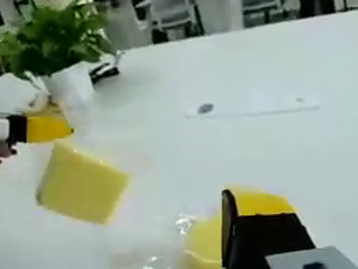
Question: Could you check if the yellow block at 84,184 is closer to the camera than 40 cm? Reply YES or NO.
Answer: YES

Question: State how much farther from the camera point 11,58 is than point 159,158. Report lengths in cm.
Answer: approx. 21.2 cm

Question: what is distance of point 307,185 to the camera
Report lengths in cm.
Answer: approx. 37.4 cm

Question: How far away does point 87,137 sit from the point where this was shot? Report lengths in cm.
Answer: approx. 66.2 cm

Question: From this vantage point, how far off is point 246,2? Report lengths in cm.
Answer: approx. 306.7 cm

